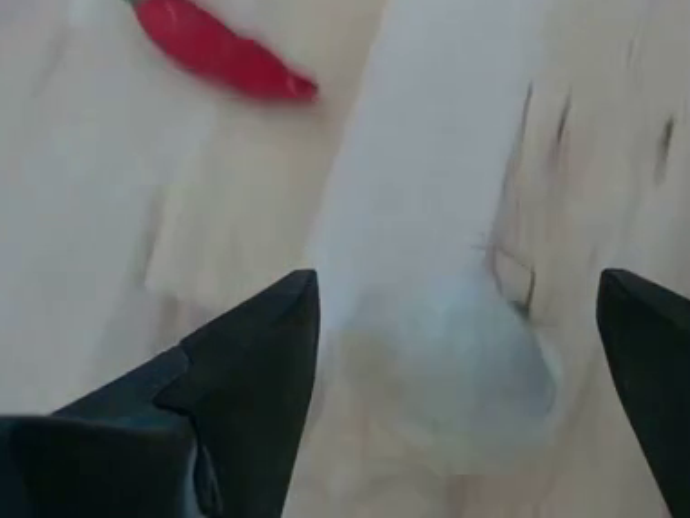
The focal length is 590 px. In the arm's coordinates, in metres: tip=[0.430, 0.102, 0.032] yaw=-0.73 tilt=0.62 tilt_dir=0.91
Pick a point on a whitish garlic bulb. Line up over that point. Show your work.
Whitish garlic bulb: at (457, 383)
Going straight down, the gripper lands at: (458, 300)
Offset right in the picture: about -0.001 m
Offset up in the picture: about -0.016 m
Picture right, in the arm's axes = (cos(yaw), sin(yaw)) = (cos(-0.73), sin(-0.73)) = (0.745, -0.667)
Picture up, in the arm's axes = (-sin(yaw), cos(yaw)) = (0.667, 0.745)
Move = offset right * picture right + offset up * picture up = -0.001 * (0.745, -0.667) + (-0.016) * (0.667, 0.745) = (-0.011, -0.011) m
Target = tip + move = (0.430, 0.102) + (-0.011, -0.011) = (0.419, 0.091) m
Distance to move = sqrt((-0.011)^2 + (-0.011)^2) = 0.016 m
Already lined up (within 0.02 m)? 0.016 < 0.02, so yes
